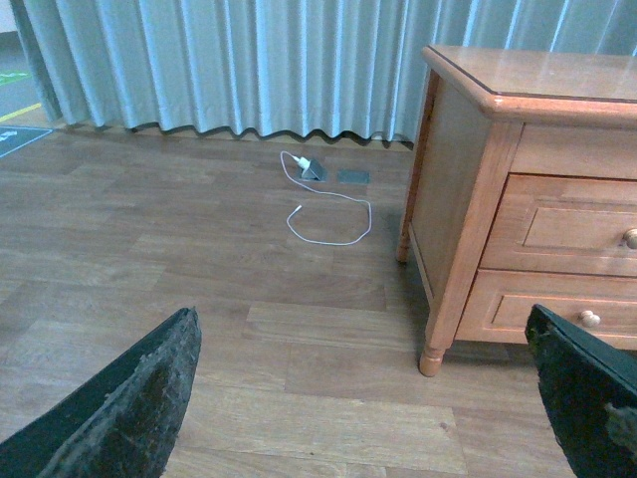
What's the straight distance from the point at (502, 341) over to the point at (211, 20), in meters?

That's roughly 1.510 m.

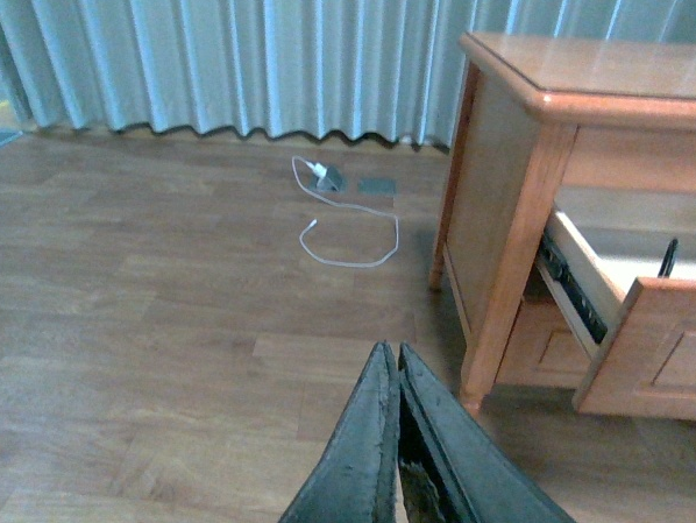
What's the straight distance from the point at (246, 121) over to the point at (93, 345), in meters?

That's roughly 1.111 m.

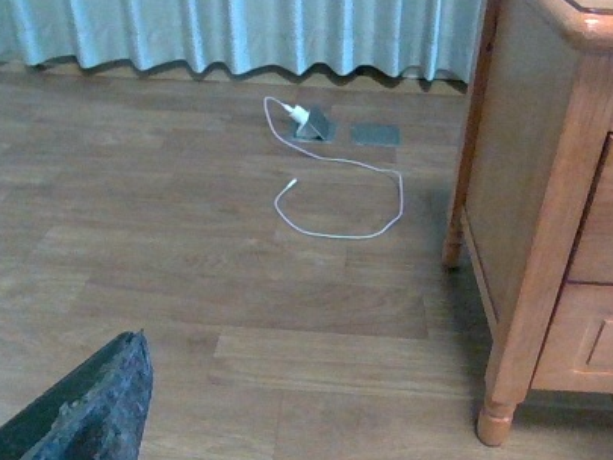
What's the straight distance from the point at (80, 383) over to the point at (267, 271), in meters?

That's roughly 0.943 m.

